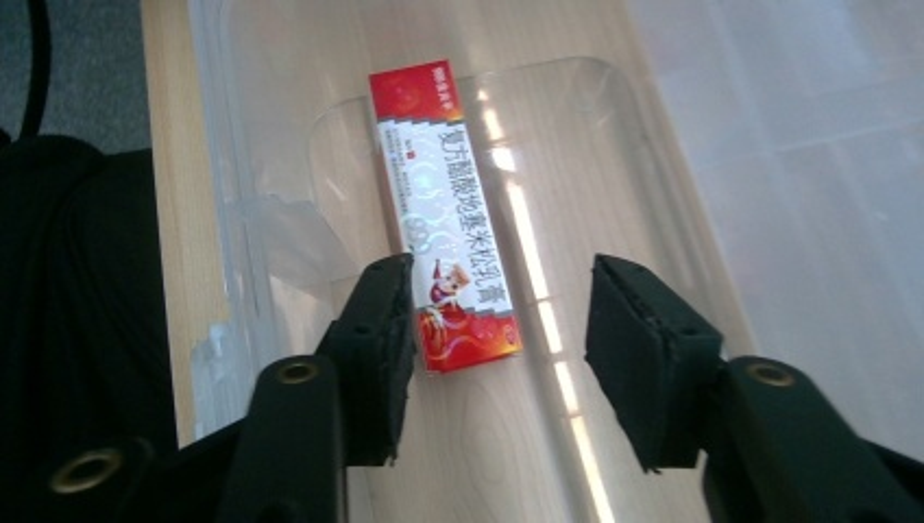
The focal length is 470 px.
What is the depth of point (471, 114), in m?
0.244
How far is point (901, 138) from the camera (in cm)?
25.0
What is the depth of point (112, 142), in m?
0.933
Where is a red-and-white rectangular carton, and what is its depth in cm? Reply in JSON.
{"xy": [463, 306], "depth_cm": 19.2}
